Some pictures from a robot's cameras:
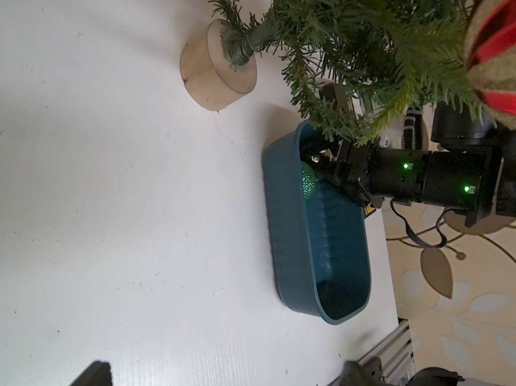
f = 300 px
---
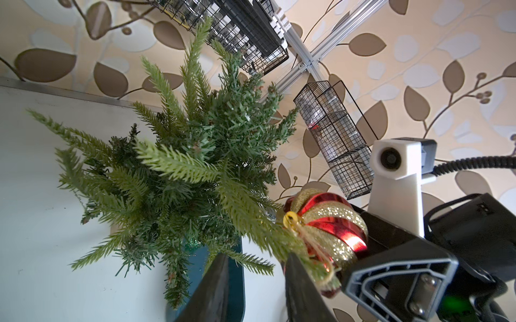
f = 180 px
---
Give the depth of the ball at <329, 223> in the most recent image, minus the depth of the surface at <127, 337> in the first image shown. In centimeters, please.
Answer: -9.4 cm.
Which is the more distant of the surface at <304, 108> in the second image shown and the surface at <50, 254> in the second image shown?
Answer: The surface at <304, 108> in the second image shown.
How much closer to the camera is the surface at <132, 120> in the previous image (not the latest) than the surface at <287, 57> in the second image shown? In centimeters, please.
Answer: 11.4 cm.
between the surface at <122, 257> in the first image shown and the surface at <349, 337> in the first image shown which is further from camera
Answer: The surface at <349, 337> in the first image shown.
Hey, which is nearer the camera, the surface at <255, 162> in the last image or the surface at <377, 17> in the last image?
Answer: The surface at <255, 162> in the last image.
